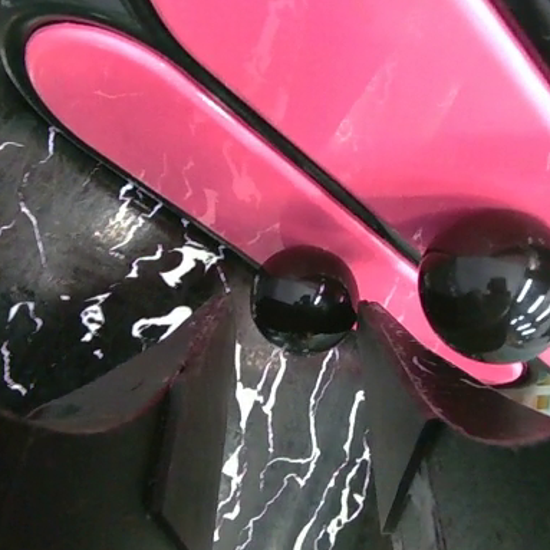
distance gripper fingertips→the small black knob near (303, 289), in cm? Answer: 1.3 cm.
